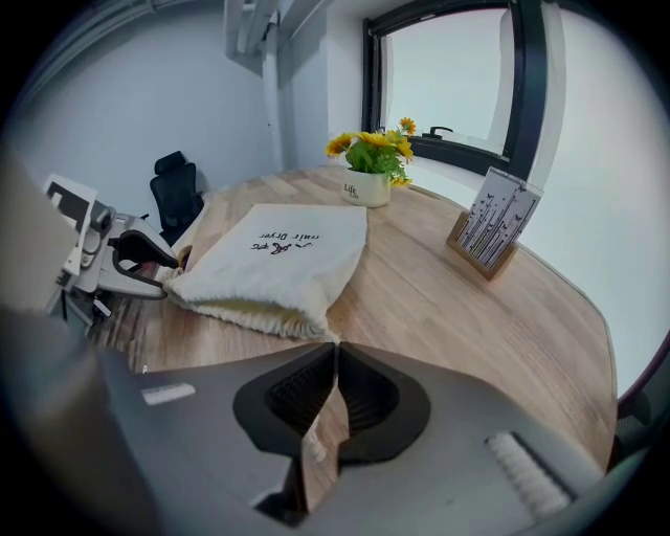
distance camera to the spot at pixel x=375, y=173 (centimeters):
30.8
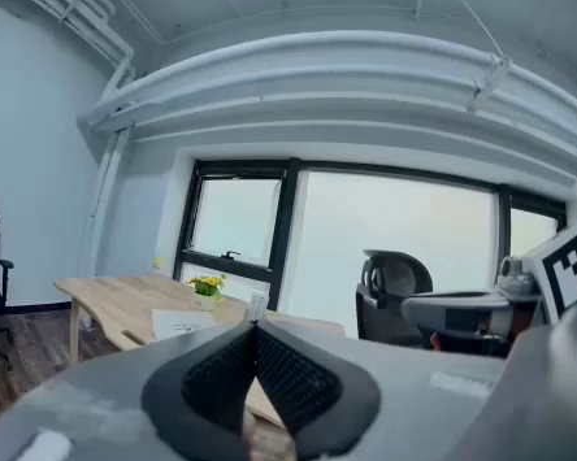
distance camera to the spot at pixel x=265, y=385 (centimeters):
9.5
